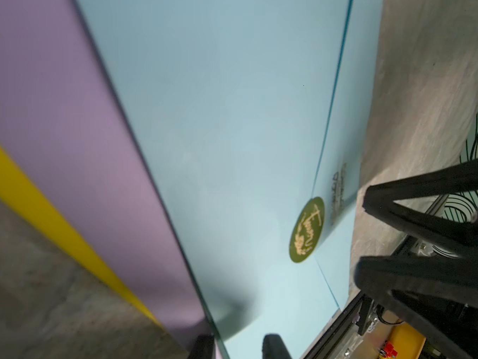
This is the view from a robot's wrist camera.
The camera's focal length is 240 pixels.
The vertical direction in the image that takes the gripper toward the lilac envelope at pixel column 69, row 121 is up.
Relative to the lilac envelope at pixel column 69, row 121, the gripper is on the right.
